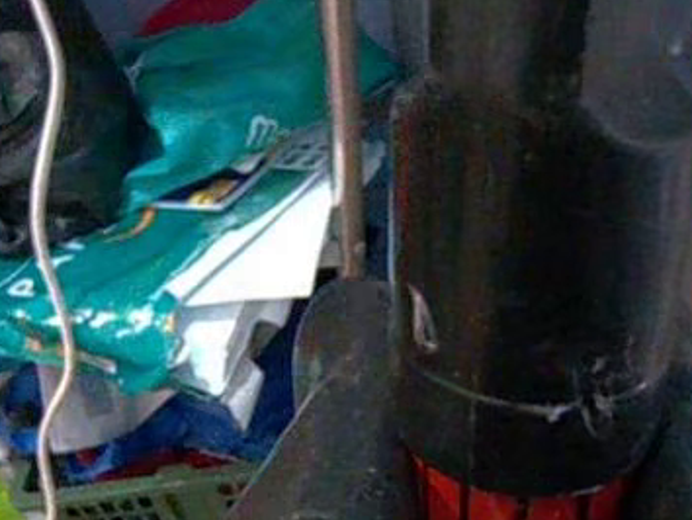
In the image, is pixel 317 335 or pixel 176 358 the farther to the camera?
pixel 176 358

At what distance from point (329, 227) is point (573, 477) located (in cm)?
55.4

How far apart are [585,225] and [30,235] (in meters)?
0.608

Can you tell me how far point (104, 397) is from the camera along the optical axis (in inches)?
27.55

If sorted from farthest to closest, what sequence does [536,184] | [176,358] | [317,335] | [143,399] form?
1. [143,399]
2. [176,358]
3. [317,335]
4. [536,184]

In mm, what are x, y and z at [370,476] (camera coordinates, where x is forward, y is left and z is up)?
(61, -2, -17)

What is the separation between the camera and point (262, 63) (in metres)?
0.677

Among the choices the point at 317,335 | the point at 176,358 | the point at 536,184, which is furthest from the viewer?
the point at 176,358

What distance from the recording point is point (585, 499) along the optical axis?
0.201 ft

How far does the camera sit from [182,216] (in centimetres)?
63.1

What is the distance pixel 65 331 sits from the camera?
22.03 inches

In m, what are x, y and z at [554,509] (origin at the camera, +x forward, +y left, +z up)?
(0.061, -0.017, -0.020)

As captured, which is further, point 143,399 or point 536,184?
point 143,399

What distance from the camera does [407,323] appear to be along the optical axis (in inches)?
2.46

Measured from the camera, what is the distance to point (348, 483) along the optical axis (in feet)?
0.198

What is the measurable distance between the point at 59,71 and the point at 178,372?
209mm

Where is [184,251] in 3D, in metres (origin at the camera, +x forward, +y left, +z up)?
(0.592, 0.114, 0.005)

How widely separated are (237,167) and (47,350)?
0.646ft

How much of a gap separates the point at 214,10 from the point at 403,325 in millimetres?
833

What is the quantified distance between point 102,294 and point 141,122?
0.155 metres

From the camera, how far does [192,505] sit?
0.764 meters

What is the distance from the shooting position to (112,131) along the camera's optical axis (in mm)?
625

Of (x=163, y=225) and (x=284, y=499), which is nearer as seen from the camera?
(x=284, y=499)
